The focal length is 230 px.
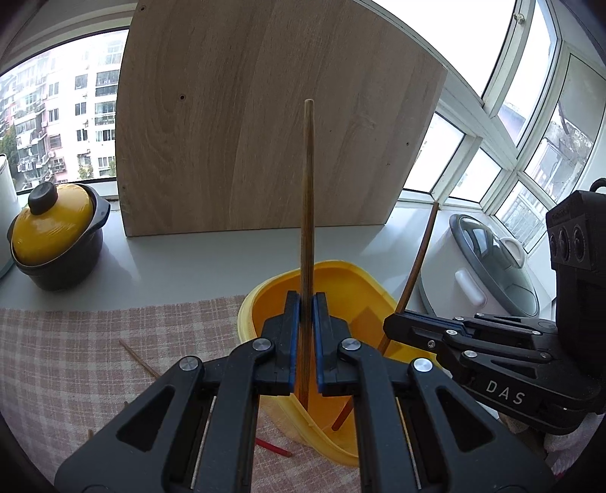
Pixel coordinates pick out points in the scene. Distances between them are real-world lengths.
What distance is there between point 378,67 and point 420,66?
110 mm

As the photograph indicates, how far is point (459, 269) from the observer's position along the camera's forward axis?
29.5 cm

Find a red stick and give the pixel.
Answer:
[273, 448]

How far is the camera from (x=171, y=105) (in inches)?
8.50

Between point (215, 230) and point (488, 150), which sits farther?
point (488, 150)

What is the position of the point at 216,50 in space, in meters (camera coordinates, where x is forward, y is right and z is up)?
(0.195, -0.105, 0.225)

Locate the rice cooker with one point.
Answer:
(492, 262)

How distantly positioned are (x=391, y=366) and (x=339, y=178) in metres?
0.373

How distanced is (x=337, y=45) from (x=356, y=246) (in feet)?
1.190

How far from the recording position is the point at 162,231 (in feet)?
1.039

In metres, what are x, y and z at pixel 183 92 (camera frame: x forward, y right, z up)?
(0.213, -0.146, 0.178)

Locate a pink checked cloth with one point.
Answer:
(76, 341)

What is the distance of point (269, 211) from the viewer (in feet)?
1.270

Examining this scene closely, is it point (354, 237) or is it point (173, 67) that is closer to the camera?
point (173, 67)

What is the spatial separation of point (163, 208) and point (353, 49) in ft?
1.203

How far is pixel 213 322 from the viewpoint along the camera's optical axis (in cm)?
25.4

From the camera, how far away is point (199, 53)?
0.619 feet

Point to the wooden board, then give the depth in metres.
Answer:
[265, 114], 0.281 metres

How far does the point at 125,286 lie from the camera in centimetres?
23.7

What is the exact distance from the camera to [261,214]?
0.383 metres

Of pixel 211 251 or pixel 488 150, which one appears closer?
pixel 211 251
